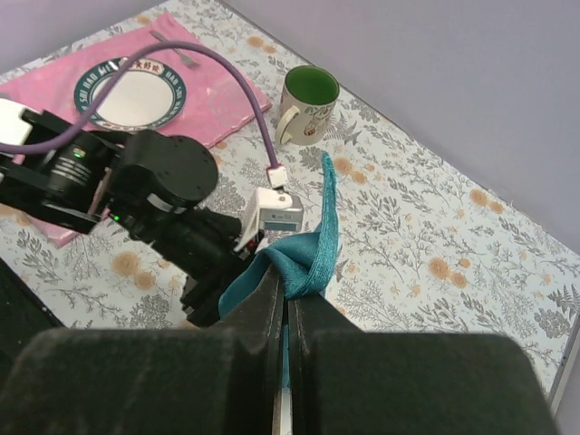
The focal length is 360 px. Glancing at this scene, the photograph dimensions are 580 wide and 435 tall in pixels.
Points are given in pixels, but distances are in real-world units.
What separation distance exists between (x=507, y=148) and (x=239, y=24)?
2.169 ft

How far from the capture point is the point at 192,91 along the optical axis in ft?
2.343

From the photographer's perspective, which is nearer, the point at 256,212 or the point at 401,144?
the point at 256,212

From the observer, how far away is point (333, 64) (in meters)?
0.817

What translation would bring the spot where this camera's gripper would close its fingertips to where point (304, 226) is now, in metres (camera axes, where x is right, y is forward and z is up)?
(0.025, 0.478, 0.011)

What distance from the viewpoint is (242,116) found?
70.2cm

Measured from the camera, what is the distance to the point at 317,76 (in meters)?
0.663

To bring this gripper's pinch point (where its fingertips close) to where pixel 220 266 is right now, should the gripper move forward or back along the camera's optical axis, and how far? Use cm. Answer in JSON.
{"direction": "forward", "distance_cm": 18.7}

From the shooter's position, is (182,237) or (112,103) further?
(112,103)

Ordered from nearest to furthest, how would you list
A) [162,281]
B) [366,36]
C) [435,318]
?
1. [162,281]
2. [435,318]
3. [366,36]

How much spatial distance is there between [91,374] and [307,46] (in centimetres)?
91.1

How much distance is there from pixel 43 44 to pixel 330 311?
914 mm

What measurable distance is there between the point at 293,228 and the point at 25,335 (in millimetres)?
413

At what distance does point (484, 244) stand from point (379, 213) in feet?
0.697

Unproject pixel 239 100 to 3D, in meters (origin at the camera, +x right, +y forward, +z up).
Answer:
(-0.103, 0.722, 0.247)

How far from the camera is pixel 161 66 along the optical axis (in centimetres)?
72.2

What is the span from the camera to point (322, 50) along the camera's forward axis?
81.4 centimetres

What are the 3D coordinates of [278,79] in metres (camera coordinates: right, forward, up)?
(-0.026, 0.790, 0.317)

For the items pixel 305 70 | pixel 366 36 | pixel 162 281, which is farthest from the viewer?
pixel 366 36

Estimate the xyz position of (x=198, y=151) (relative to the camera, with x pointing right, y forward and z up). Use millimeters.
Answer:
(-75, 288, 57)

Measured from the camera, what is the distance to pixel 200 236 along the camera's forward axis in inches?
13.17

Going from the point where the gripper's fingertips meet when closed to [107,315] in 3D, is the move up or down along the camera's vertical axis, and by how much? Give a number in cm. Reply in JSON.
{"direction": "down", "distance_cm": 11.6}

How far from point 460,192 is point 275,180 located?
511 mm

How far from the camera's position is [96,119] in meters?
0.639

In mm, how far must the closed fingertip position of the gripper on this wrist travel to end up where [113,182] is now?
190

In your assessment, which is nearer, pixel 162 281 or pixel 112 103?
pixel 162 281

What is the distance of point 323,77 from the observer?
0.659m
